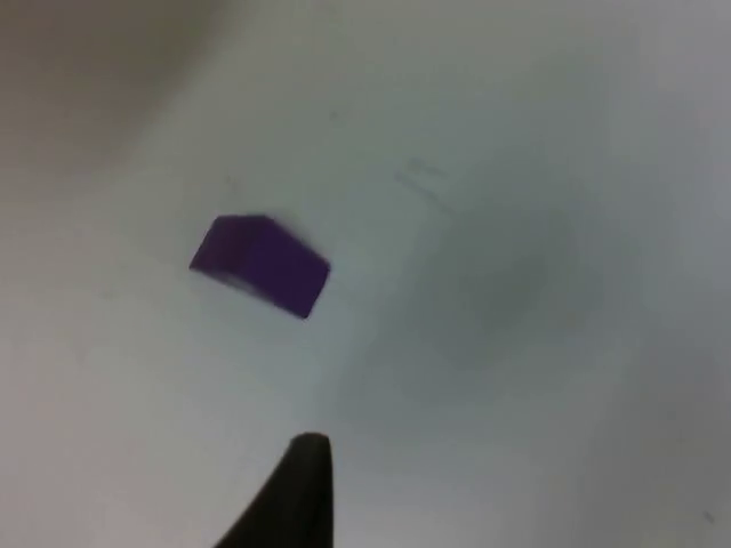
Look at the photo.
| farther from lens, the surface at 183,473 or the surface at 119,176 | the surface at 119,176 |
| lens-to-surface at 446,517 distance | 27.9 cm |
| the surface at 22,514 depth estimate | 27.3 cm |
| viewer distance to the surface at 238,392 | 29.3 cm |
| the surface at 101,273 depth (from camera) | 30.9 cm |
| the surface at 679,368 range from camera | 30.5 cm |
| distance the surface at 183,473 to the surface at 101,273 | 9.6 cm |
